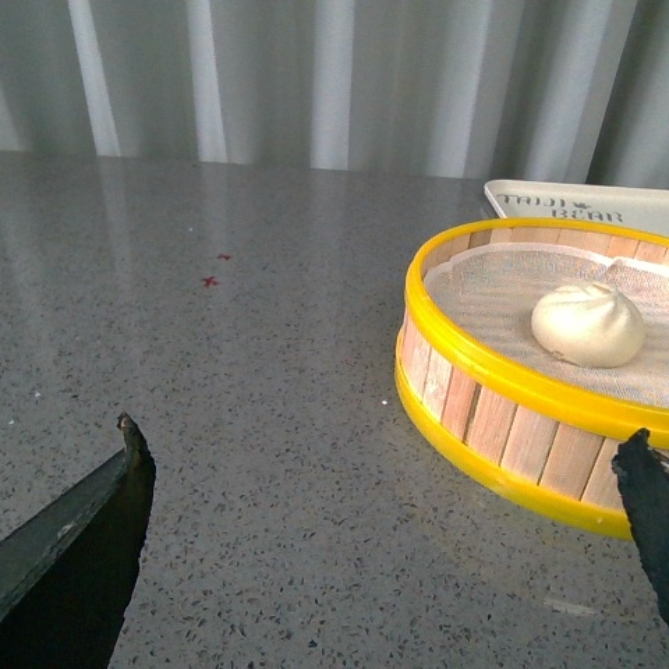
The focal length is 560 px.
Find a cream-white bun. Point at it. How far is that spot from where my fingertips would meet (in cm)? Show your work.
Where the fingertips would meet: at (379, 460), depth ~ 10.2 cm
Cream-white bun: at (587, 324), depth ~ 28.8 cm
Forward = object depth - fingertip depth = 28.8 - 10.2 = 18.6 cm
Right of the fingertips ~ 12.4 cm
Down from the fingertips ~ -3.1 cm
Total distance = sqrt(forward**2 + right**2 + down**2) = sqrt(18.6**2 + 12.4**2 + (-3.1)**2) = 22.6 cm
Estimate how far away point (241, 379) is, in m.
0.322
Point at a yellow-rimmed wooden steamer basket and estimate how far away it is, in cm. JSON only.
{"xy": [531, 435], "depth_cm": 23.2}
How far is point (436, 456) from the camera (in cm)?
27.5
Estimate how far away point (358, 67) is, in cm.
64.9
